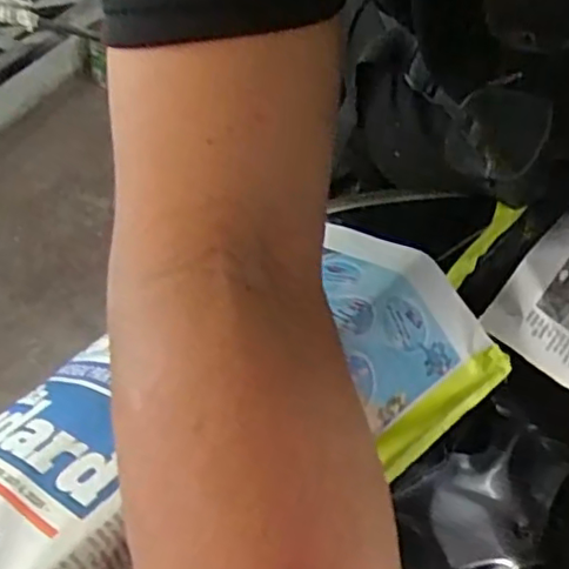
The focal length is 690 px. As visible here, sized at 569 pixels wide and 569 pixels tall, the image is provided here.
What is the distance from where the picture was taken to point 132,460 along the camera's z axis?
19.2 cm

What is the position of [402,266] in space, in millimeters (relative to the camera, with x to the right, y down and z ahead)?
(58, -9, 346)

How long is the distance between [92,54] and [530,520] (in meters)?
1.484

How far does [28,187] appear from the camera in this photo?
1.364m

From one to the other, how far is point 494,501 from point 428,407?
0.227ft

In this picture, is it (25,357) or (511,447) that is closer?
(511,447)

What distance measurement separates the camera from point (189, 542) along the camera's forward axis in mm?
170

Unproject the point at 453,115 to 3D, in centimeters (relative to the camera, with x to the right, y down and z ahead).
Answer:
(9.9, -9.9, 42.0)

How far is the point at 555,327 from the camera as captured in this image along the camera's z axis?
1.282ft

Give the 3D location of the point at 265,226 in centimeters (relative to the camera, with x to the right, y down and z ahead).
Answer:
(-0.6, -1.8, 21.8)

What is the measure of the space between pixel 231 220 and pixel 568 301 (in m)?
0.263

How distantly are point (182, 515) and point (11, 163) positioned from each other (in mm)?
1342

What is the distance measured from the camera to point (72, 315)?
1.336 meters

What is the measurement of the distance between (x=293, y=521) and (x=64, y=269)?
1256 millimetres

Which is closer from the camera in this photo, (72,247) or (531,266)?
(531,266)

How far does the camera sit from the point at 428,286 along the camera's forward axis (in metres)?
0.349

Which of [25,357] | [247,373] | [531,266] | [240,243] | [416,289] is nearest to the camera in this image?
[247,373]

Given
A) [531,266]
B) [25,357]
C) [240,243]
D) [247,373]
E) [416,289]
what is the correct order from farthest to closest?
[25,357]
[531,266]
[416,289]
[240,243]
[247,373]

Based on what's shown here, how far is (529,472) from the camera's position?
365mm

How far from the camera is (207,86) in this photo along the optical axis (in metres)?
0.204

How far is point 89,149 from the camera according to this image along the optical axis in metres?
1.482

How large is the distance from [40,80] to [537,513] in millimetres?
1381

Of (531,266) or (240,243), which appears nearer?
(240,243)
